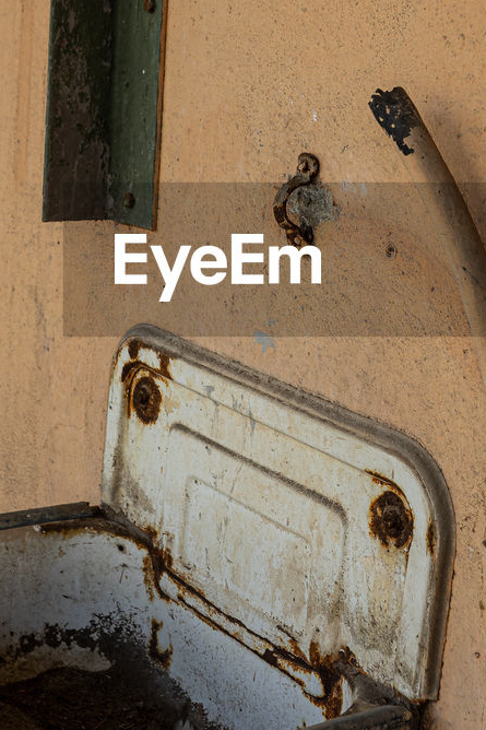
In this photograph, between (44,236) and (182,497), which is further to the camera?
(44,236)

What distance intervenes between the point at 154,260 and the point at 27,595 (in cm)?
41

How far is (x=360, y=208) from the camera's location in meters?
1.16

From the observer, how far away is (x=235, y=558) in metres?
1.32

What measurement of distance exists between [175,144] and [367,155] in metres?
0.32

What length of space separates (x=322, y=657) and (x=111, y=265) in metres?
0.56

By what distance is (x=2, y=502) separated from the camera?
1808 mm

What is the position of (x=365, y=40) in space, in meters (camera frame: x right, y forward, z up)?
(0.11, 1.12, 0.30)

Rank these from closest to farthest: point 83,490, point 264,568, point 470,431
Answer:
point 470,431 < point 264,568 < point 83,490

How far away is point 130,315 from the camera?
1501 mm

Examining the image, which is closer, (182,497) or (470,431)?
(470,431)

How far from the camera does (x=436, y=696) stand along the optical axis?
1.10m

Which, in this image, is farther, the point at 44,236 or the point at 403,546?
the point at 44,236

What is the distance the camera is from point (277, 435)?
125cm

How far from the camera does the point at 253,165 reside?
1.28m

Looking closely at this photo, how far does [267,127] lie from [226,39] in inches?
4.7

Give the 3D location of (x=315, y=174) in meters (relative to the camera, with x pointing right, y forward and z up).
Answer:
(0.07, 1.20, 0.18)

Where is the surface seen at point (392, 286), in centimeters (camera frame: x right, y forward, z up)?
(14, 113, 7)

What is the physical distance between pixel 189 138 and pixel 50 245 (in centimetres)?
34

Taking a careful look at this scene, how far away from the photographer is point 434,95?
1.06 m

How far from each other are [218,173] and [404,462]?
405 millimetres

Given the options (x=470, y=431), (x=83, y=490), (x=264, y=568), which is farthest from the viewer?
(x=83, y=490)

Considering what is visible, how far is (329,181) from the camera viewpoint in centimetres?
119
